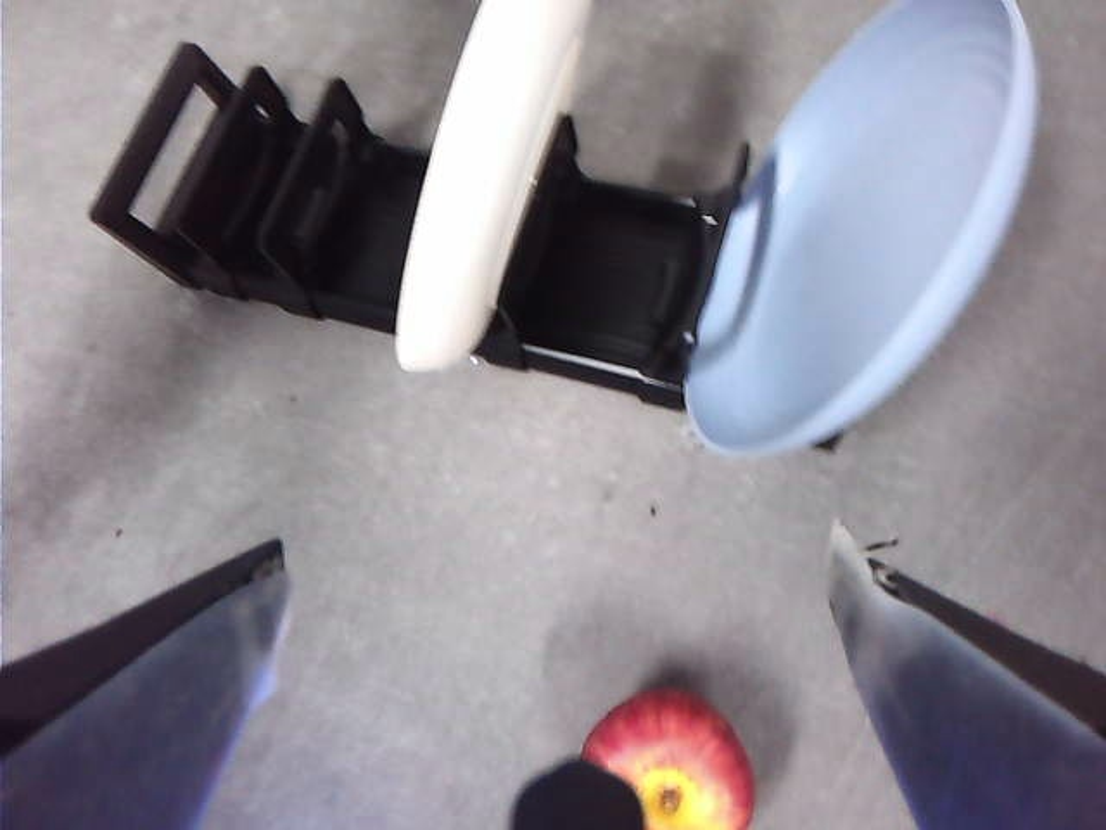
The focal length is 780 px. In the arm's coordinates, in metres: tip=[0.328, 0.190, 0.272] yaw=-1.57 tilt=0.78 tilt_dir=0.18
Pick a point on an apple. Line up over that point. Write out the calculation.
Apple: pixel (666, 742)
Going straight down, the gripper lands at: (653, 672)
Error right in the picture ≈ 0.008 m
Error up in the picture ≈ -0.030 m
Picture right, in the arm's axes = (cos(yaw), sin(yaw)) = (cos(-1.57), sin(-1.57)) = (0.001, -1.000)
Picture up, in the arm's axes = (-sin(yaw), cos(yaw)) = (1.000, 0.001)
Move = error right × picture right + error up × picture up = 0.008 × (0.001, -1.000) + (-0.030) × (1.000, 0.001) = (-0.030, -0.008) m
New position = tip + move = (0.328, 0.190) + (-0.030, -0.008) = (0.298, 0.182) m
Length of the move = √((-0.030)² + (-0.008)²) = 0.031 m
Already lined up (within 0.02 m)? 0.031 ≥ 0.02, so no
